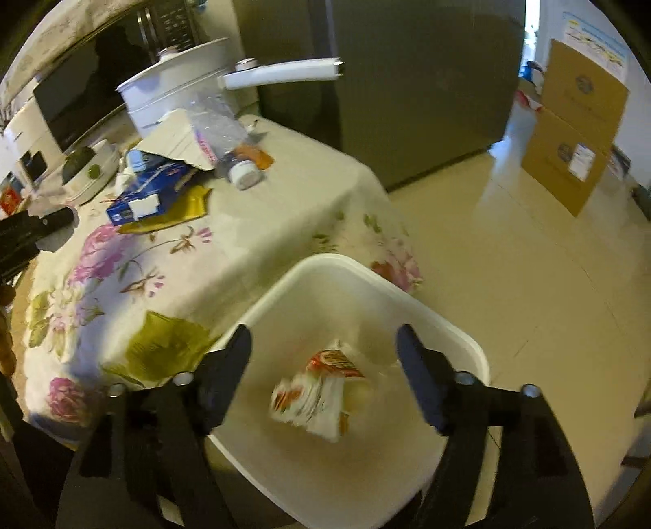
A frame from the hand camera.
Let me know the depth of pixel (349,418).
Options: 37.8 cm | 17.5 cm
37.8 cm
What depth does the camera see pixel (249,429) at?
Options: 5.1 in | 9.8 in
9.8 in
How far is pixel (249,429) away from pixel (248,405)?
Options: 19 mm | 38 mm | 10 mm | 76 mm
38 mm
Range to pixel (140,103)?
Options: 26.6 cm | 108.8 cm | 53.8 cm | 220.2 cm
26.6 cm
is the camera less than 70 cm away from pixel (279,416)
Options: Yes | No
Yes
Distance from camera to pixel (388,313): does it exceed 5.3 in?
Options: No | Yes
Yes
